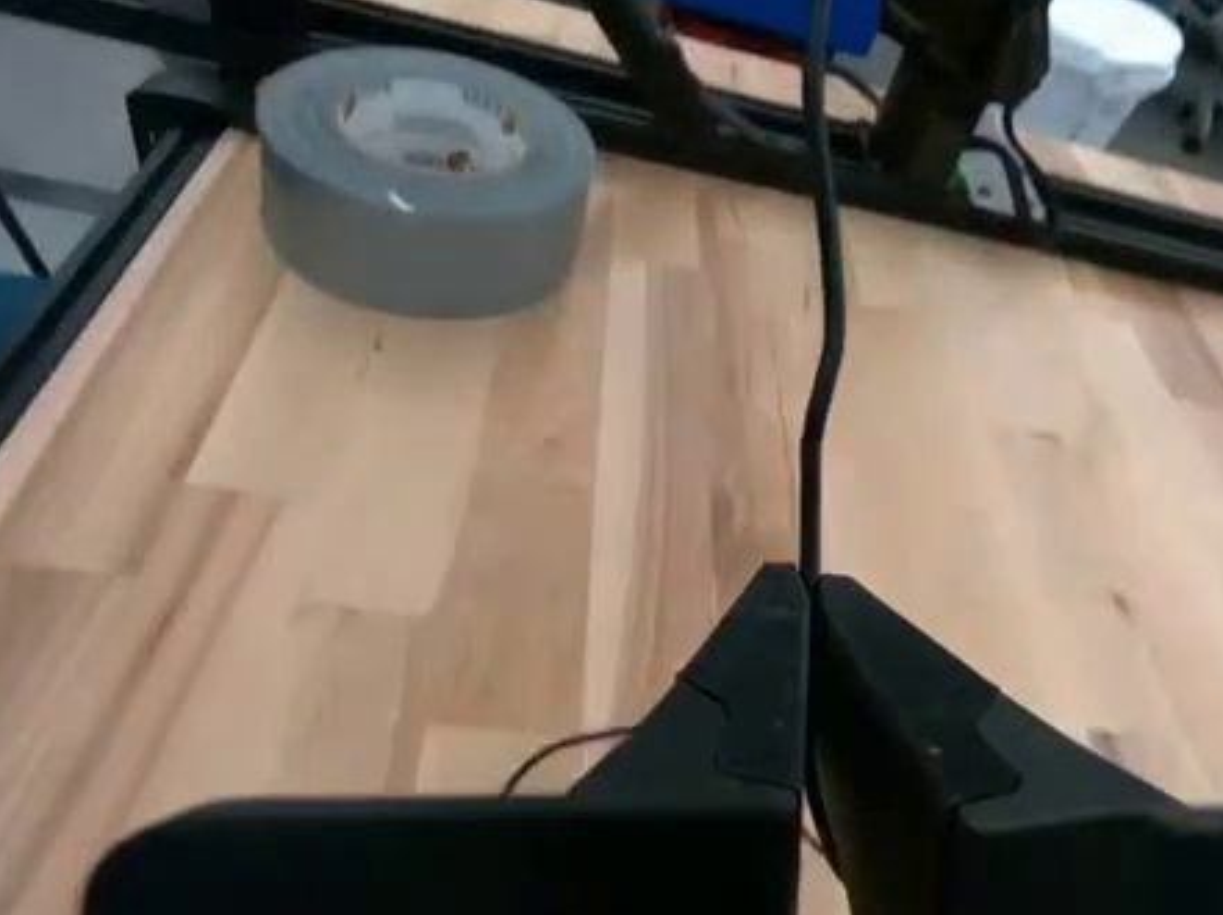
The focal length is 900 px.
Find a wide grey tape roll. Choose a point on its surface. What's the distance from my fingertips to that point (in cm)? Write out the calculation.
Where the fingertips would meet: pixel (812, 608), depth ≈ 10.9 cm
Wide grey tape roll: pixel (472, 250), depth ≈ 34.6 cm
Forward = object depth − fingertip depth = 34.6 − 10.9 = 23.7 cm
Right of the fingertips ≈ -10.8 cm
Down from the fingertips ≈ -9.7 cm
Distance = √(forward² + right² + down²) = √(23.7² + (-10.8)² + (-9.7)²) = 27.8 cm
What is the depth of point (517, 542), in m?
0.301
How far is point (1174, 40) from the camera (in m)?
1.613
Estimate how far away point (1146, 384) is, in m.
0.484
